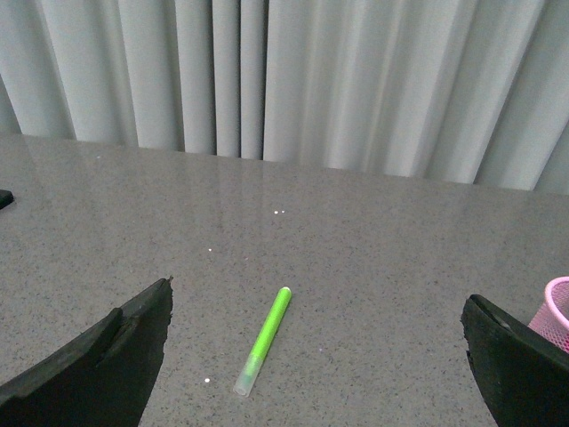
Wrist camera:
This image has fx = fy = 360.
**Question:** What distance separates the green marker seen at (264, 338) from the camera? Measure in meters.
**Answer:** roughly 0.353 meters

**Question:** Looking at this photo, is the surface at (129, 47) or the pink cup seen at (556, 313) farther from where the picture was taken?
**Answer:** the surface at (129, 47)

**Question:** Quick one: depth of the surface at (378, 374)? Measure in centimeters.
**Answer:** roughly 33.6 centimeters

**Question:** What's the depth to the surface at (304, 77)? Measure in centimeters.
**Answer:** roughly 65.0 centimeters

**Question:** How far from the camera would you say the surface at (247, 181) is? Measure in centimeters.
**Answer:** roughly 65.4 centimeters

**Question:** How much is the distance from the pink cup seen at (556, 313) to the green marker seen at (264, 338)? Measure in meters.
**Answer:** roughly 0.259 meters

